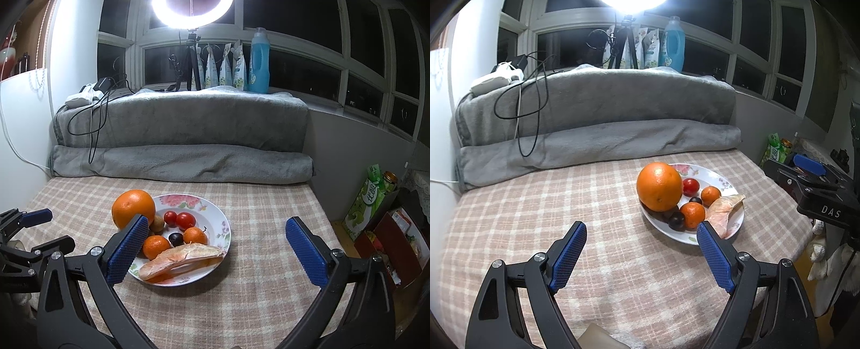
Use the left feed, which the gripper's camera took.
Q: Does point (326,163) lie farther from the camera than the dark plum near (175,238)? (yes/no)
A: Yes.
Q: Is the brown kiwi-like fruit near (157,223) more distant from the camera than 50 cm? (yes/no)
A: No.
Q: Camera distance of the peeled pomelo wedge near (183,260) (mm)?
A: 171 mm.
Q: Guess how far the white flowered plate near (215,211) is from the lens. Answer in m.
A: 0.268 m.
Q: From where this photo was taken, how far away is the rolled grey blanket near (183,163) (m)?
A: 0.389 m.
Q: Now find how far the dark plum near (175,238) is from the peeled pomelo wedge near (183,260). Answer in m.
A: 0.060 m.
